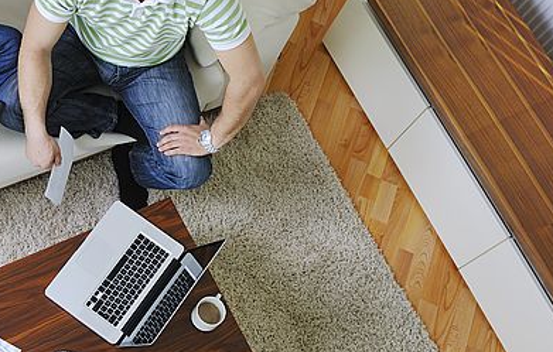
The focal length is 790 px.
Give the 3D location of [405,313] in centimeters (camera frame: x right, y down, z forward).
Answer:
(39, 42, 250)

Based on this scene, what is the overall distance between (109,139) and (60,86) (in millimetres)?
233

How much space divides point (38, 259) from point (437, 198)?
1.27m

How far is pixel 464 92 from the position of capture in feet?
7.88

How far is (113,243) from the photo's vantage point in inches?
75.4

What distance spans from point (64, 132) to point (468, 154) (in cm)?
114

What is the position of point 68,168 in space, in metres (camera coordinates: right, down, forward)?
(-0.56, -0.02, 2.06)

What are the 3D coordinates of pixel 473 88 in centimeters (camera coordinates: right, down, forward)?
(55, -25, 241)

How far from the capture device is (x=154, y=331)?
1.83 m

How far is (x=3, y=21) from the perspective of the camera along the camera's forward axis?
2.14 meters

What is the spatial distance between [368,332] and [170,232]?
78 centimetres

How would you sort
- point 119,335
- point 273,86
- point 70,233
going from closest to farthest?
point 119,335 < point 70,233 < point 273,86

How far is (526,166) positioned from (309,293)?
710 mm

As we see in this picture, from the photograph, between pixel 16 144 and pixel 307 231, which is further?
pixel 307 231

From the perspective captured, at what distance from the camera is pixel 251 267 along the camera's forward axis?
2428 millimetres

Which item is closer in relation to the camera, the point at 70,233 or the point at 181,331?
the point at 181,331

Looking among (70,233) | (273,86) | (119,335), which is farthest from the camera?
(273,86)

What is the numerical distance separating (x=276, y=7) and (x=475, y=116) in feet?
2.16

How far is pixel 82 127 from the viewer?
6.92 feet

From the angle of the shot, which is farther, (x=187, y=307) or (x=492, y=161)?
(x=492, y=161)

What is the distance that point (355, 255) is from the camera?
2.54 metres

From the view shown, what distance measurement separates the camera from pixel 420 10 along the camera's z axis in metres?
2.48

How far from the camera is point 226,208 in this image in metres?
2.49
